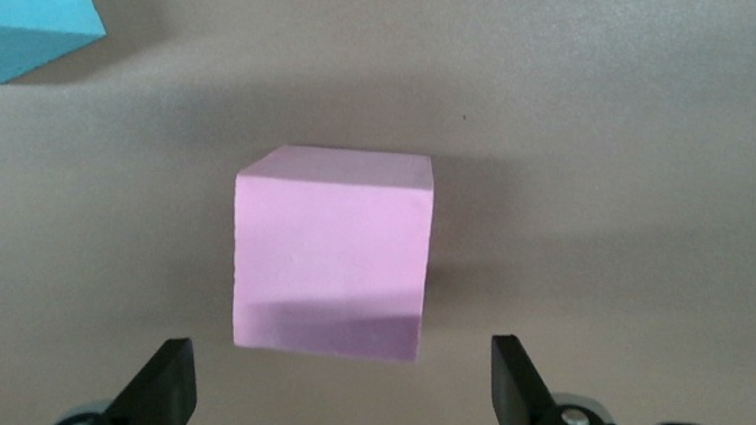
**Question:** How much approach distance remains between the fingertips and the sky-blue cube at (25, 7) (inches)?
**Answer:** 0.9 in or so.

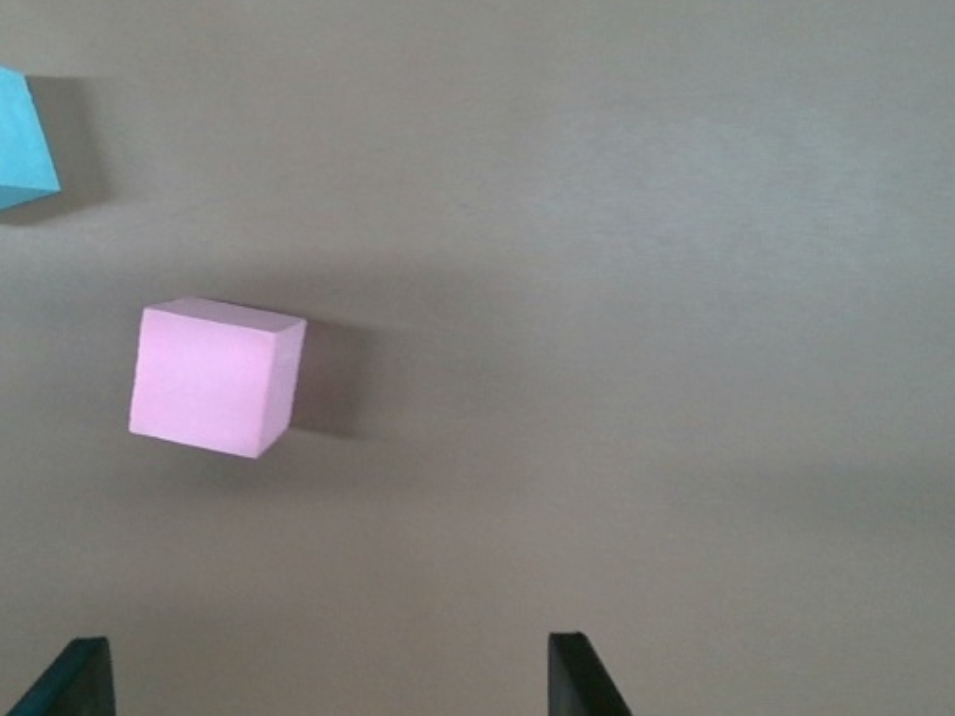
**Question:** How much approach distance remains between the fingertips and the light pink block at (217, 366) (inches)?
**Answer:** 6.7 in or so.

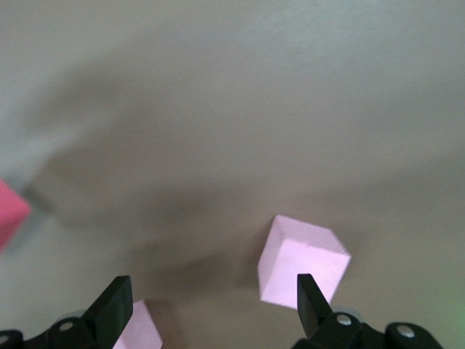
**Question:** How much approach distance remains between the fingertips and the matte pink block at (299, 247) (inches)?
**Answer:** 3.0 in or so.

